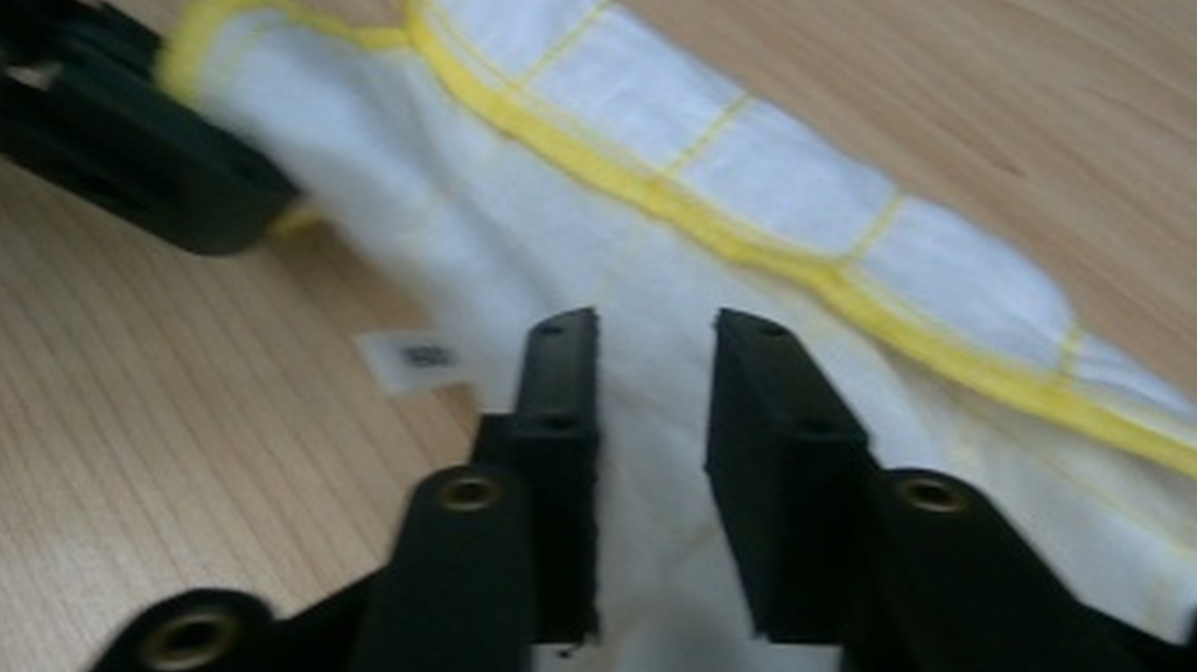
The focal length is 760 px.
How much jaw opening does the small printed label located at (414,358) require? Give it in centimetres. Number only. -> 1.3
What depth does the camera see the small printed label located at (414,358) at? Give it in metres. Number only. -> 0.171
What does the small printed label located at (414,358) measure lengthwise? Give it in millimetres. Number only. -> 21
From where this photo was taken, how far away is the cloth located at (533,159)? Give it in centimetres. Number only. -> 18.7
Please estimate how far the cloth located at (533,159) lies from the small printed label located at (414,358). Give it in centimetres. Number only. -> 5.7
